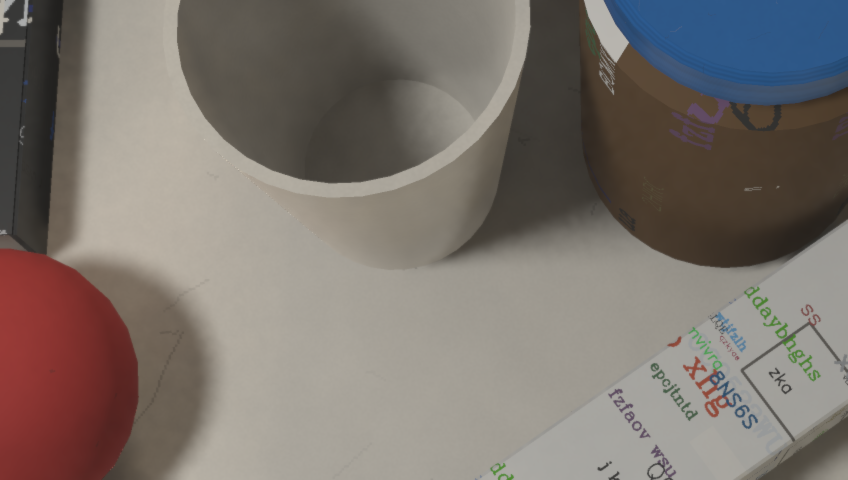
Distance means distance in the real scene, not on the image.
Input: distance between the point at (x=575, y=60) and the point at (x=661, y=120)?
Output: 12.0 centimeters
Input: how far away is the point at (x=607, y=79) from the camera in this shot
Output: 38.9 centimeters
Input: Of the point at (x=661, y=120) and the point at (x=389, y=243), which sits deeper in the scene?
Output: The point at (x=389, y=243)
Input: distance from the point at (x=53, y=390) to the point at (x=748, y=178)?
Output: 16.4 centimeters
Input: What's the depth to the point at (x=53, y=390)?
Output: 42.8 centimeters
